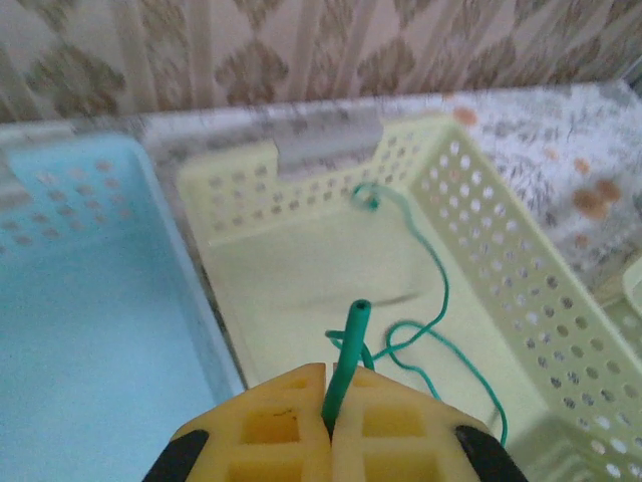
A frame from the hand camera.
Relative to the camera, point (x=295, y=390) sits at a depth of 78mm.
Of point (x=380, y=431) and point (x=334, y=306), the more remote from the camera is point (x=334, y=306).
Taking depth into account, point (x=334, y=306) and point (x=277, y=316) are 42mm apart.
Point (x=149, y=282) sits 265mm from the camera.
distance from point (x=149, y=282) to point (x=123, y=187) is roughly 66mm
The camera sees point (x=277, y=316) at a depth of 271mm.
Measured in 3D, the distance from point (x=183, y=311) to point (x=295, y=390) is 202mm.
